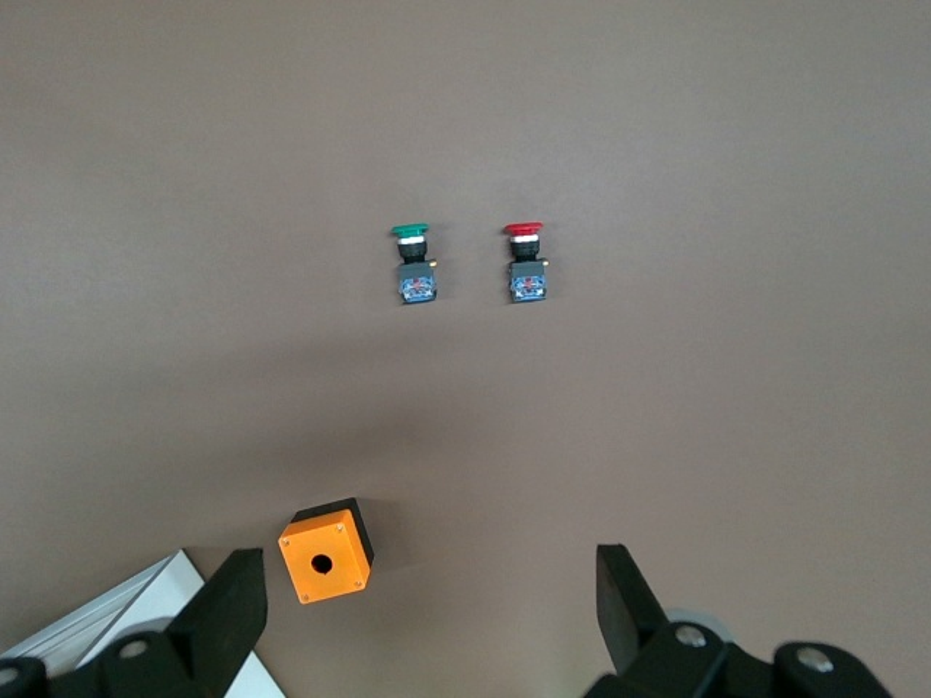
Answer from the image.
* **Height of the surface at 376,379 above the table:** 0 centimeters
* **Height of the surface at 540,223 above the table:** 2 centimeters
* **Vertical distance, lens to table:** 60 centimeters
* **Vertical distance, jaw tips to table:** 45 centimeters
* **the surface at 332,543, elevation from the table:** 6 centimeters
